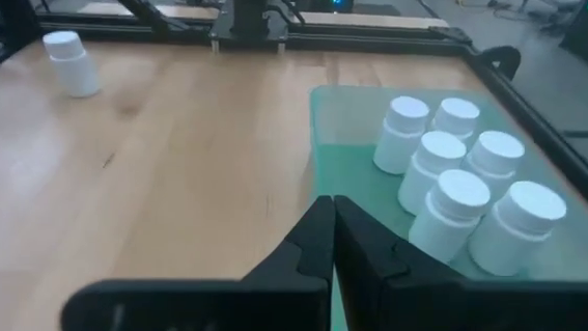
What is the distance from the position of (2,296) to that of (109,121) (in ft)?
0.674

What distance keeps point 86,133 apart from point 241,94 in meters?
0.181

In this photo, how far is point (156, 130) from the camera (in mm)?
375

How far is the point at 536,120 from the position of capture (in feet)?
1.303

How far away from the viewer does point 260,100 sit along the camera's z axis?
0.432 metres

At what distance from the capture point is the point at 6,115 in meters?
0.380

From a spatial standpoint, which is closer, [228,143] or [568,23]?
[228,143]

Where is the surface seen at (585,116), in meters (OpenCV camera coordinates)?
(1.796, -0.301, 2.028)

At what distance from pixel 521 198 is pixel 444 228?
0.182 ft

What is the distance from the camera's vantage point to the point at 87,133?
1.194 feet

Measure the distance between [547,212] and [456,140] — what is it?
80 mm

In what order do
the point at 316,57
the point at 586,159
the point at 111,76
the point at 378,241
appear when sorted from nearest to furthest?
the point at 378,241 → the point at 586,159 → the point at 111,76 → the point at 316,57

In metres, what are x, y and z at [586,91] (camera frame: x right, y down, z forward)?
(2.014, -0.507, 2.265)

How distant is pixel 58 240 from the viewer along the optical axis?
0.265 metres

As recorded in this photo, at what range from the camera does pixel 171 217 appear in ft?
0.940

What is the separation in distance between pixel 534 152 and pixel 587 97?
254.2 cm

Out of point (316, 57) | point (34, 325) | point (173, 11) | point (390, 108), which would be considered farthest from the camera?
point (173, 11)

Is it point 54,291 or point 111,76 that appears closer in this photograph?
point 54,291

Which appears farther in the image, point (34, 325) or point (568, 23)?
point (568, 23)

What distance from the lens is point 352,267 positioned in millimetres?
83

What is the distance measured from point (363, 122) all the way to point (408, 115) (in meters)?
0.065

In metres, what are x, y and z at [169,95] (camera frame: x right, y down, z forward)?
(-0.157, -0.088, 0.427)

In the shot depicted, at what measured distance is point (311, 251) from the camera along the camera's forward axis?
0.230 ft
